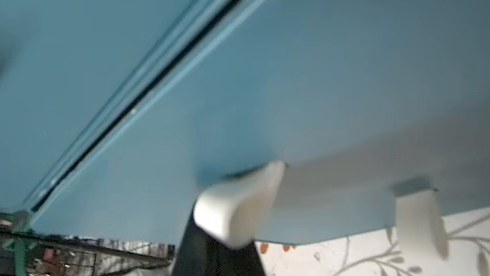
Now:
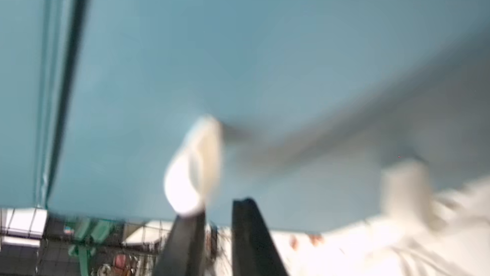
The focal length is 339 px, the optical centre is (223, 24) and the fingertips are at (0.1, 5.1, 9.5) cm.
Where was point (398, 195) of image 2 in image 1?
[406, 213]
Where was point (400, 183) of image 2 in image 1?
[410, 207]
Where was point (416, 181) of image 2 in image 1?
[428, 207]
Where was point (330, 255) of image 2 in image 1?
[303, 262]
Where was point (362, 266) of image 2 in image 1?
[340, 275]
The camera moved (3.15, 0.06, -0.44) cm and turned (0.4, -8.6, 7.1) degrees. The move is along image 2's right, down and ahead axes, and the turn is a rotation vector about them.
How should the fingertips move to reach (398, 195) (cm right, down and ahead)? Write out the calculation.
Match in image 1: (406, 213)
Lens distortion: small
Without the rotation = (406, 213) rotated by (-0.4, 8.6, -7.1) degrees = (505, 206)
Shift in x = 505 - 398 = 107 px
Pixels from centre = 505 - 223 = 282 px
Depth = (focal length · move right - pixels from centre · move ahead) / shift = (339 · 3.15 - 282 · (-0.44)) / 107 = (1067.85 - (-124.08)) / 107 = 1191.93 / 107 = 11.1 cm
Right of the camera ≈ 5.7 cm
Down from the camera ≈ 5.2 cm
Offset = (right, down, depth) - fingertips = (5.7, 5.2, 11.1) - (0.1, 5.1, 9.5) = (5.6, 0.1, 1.6) cm
Is that point where the fingertips would close? no
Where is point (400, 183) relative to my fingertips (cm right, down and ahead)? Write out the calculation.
Match in image 1: (410, 207)
Lens distortion: small
Without the rotation = (410, 207) rotated by (-0.4, 8.6, -7.1) degrees = (509, 200)
Shift in x = 509 - 400 = 109 px
Pixels from centre = 509 - 223 = 286 px
Depth = (focal length · move right - pixels from centre · move ahead) / shift = (339 · 3.15 - 286 · (-0.44)) / 109 = (1067.85 - (-125.84)) / 109 = 1193.69 / 109 = 11.0 cm
Right of the camera ≈ 5.8 cm
Down from the camera ≈ 4.8 cm
Offset = (right, down, depth) - fingertips = (5.8, 4.8, 11.0) - (0.1, 5.1, 9.5) = (5.7, -0.3, 1.5) cm
Is that point where the fingertips would close? no
